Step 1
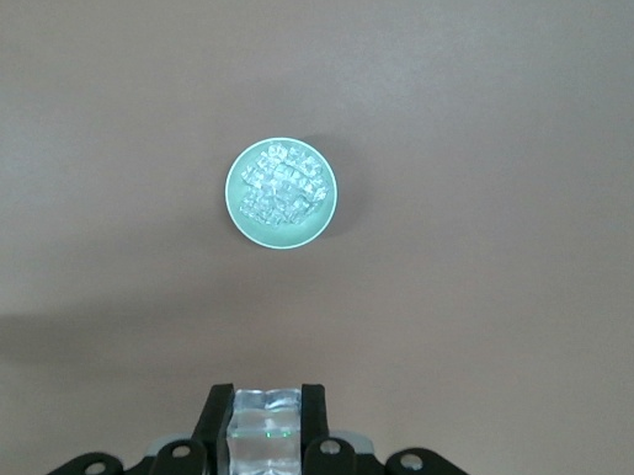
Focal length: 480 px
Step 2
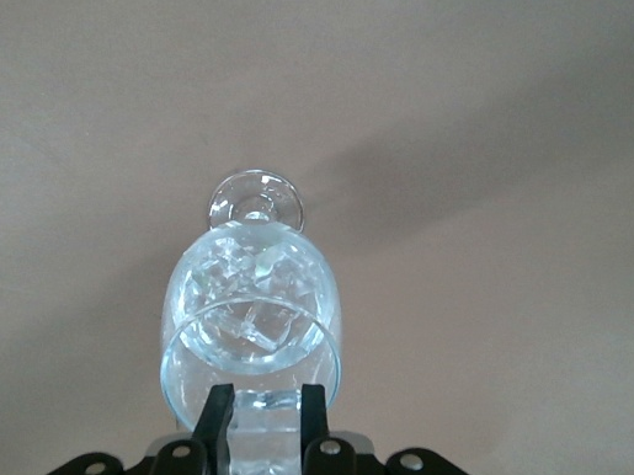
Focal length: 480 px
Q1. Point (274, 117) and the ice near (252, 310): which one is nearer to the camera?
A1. The ice near (252, 310)

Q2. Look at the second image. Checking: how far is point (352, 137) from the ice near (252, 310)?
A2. Approximately 181 mm

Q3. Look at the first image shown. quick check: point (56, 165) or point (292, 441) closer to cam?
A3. Point (292, 441)

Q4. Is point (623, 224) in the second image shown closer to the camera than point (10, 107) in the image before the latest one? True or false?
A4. True

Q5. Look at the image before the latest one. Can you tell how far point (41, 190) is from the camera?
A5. Approximately 632 mm

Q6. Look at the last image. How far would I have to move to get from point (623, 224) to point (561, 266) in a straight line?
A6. Approximately 58 mm

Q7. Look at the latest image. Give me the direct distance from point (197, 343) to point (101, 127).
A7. Approximately 198 mm

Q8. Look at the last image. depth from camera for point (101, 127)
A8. Approximately 321 mm

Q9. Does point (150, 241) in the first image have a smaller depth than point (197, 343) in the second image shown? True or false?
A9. False

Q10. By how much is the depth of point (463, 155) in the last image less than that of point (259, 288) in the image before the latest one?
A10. 300 mm

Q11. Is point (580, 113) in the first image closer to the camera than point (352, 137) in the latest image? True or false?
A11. False

